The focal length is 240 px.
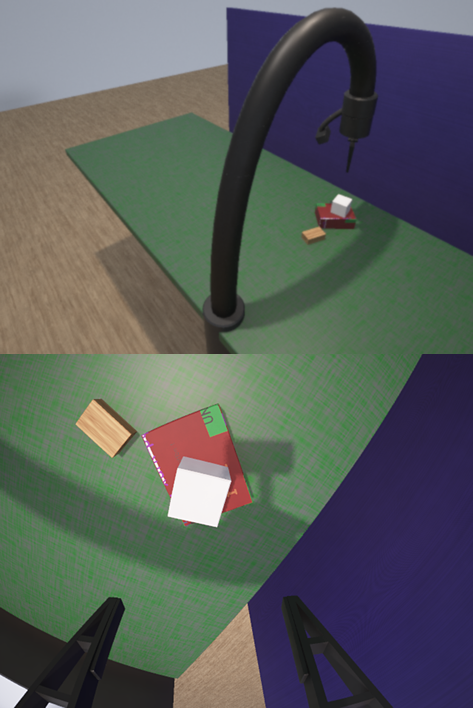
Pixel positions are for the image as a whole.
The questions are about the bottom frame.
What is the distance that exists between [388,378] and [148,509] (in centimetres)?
32.3

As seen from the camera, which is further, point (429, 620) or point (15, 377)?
point (429, 620)

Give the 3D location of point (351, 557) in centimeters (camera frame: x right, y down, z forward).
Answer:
(26.8, 6.1, 52.0)

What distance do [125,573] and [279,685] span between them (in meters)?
0.48

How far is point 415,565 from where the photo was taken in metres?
0.36

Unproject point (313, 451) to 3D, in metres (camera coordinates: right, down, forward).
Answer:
(0.085, -0.087, 0.248)

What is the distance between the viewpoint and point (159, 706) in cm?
44.0

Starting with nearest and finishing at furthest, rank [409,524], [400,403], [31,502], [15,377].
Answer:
[15,377], [31,502], [409,524], [400,403]

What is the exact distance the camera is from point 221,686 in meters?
2.32

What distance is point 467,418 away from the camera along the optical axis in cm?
30.5

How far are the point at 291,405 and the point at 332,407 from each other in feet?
0.16

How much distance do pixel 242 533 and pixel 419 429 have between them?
51.9 cm

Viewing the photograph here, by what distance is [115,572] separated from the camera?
305 millimetres

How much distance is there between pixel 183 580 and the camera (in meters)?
0.32

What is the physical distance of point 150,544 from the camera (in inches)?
11.35

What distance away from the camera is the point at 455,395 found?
1.102 feet

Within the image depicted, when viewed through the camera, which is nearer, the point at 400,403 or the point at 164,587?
the point at 164,587
